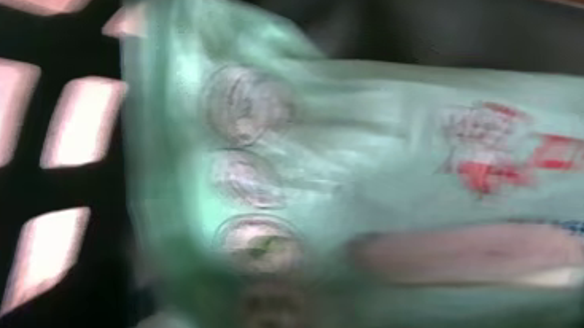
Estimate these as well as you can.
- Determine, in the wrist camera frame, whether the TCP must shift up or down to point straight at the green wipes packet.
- Camera frame says up.
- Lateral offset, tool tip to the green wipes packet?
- For the green wipes packet: 0.6 cm right.
